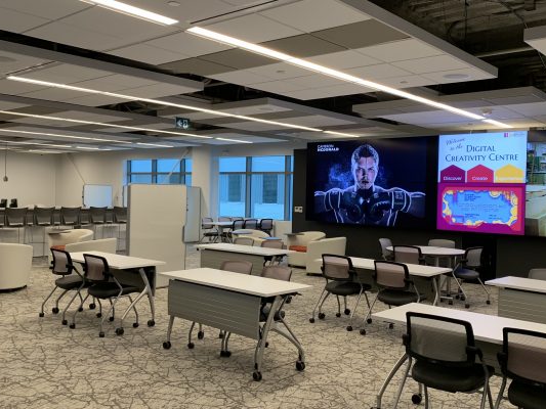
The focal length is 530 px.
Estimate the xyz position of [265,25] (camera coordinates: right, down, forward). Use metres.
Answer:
(-0.06, -1.58, 4.64)

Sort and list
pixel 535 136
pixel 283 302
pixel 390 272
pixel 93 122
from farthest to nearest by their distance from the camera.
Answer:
pixel 93 122
pixel 535 136
pixel 390 272
pixel 283 302

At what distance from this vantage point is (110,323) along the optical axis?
6794mm

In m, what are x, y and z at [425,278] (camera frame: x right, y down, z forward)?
(1.97, 0.96, 6.74)

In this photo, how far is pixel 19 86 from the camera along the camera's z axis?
769 cm

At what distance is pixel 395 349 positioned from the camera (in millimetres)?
5904

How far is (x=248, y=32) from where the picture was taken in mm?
4864

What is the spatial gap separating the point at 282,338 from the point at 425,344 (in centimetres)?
280

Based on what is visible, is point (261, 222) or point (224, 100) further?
point (261, 222)

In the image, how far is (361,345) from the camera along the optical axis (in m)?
6.05

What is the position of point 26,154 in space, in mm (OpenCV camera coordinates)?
(-11072, -2230, 24174)

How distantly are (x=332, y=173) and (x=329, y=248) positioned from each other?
2.09 meters

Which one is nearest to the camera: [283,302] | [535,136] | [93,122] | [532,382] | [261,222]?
[532,382]

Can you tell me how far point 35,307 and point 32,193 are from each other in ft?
60.6

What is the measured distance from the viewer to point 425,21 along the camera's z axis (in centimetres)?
643

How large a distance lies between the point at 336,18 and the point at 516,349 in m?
2.92

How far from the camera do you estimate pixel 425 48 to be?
5250 millimetres

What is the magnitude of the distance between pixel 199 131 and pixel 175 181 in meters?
6.61

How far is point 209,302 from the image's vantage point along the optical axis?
17.6 ft

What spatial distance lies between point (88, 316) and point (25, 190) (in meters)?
19.2

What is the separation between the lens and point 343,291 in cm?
683

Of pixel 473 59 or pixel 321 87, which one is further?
pixel 321 87

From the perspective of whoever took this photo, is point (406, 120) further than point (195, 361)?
Yes
